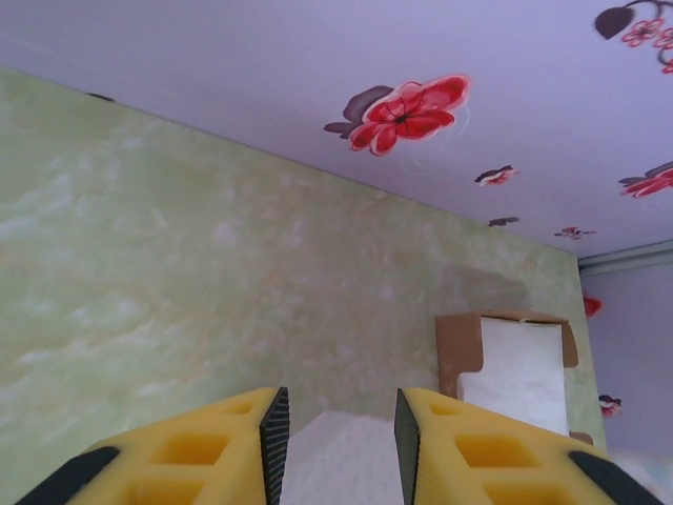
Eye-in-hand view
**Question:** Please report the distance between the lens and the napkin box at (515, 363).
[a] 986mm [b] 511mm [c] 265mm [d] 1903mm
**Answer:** [b]

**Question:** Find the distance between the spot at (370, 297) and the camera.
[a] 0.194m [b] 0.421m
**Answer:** [b]

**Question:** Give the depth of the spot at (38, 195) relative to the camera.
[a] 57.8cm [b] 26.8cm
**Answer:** [b]

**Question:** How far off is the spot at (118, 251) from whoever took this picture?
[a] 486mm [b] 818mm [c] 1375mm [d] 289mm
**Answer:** [d]

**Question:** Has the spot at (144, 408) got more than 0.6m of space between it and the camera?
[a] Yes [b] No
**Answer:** [b]

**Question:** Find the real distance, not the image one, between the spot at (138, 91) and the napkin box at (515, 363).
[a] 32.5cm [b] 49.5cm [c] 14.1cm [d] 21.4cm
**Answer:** [b]

